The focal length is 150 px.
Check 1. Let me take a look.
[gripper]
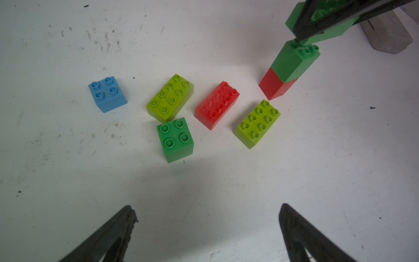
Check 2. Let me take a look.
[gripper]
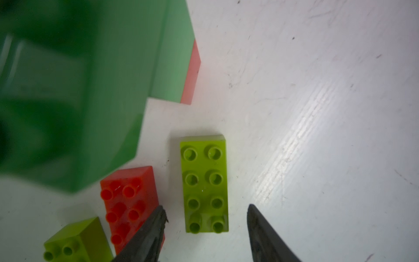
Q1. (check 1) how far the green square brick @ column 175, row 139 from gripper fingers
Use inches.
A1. About 3.0in from the green square brick @ column 175, row 139.

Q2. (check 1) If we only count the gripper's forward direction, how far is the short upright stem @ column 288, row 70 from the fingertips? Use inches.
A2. Close to 5.5in.

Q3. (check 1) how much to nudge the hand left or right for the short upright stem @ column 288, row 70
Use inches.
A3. Probably 4.1in to the right.

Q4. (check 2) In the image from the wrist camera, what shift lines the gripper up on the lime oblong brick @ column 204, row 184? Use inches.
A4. Roughly 0.1in to the left and 0.5in up.

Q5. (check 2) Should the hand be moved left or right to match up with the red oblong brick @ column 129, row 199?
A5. I'm going with left.

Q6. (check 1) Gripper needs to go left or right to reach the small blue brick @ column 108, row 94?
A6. left

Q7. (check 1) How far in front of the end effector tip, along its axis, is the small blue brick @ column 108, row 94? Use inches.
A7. That'd be 4.6in.

